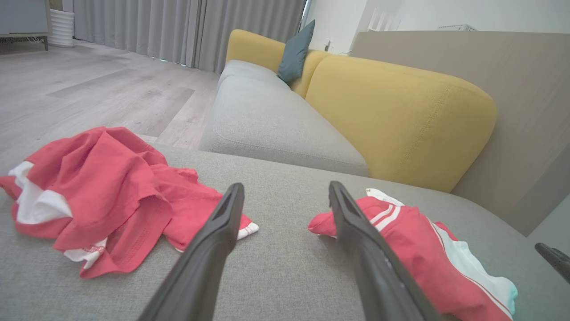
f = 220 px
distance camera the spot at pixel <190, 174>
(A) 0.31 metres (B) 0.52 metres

(A) 0.31 metres

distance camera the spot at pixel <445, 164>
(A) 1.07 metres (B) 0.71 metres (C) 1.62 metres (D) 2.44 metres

(B) 0.71 metres

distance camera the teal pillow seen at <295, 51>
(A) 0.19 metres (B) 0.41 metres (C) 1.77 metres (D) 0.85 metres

(C) 1.77 metres

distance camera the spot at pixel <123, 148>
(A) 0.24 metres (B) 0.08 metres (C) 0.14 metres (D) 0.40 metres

(A) 0.24 metres

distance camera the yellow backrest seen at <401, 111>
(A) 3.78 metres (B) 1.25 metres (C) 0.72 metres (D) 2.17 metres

(C) 0.72 metres

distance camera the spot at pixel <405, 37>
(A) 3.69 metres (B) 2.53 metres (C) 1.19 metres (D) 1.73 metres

(C) 1.19 metres

